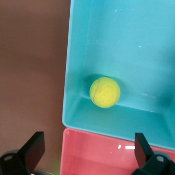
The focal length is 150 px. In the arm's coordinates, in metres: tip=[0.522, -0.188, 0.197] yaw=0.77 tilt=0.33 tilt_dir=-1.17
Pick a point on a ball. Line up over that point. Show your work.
Ball: pixel (105, 92)
Going straight down, the gripper lands at: (106, 69)
Error right in the picture: about 0.003 m
Error up in the picture: about -0.028 m
Picture right, in the arm's axes = (cos(yaw), sin(yaw)) = (cos(0.77), sin(0.77)) = (0.718, 0.696)
Picture up, in the arm's axes = (-sin(yaw), cos(yaw)) = (-0.696, 0.718)
Move = error right * picture right + error up * picture up = 0.003 * (0.718, 0.696) + (-0.028) * (-0.696, 0.718) = (0.022, -0.018) m
New position = tip + move = (0.522, -0.188) + (0.022, -0.018) = (0.544, -0.206) m
Length of the move = sqrt(0.022^2 + (-0.018)^2) = 0.028 m
Already lined up (within 0.02 m)? 0.028 >= 0.02, so no
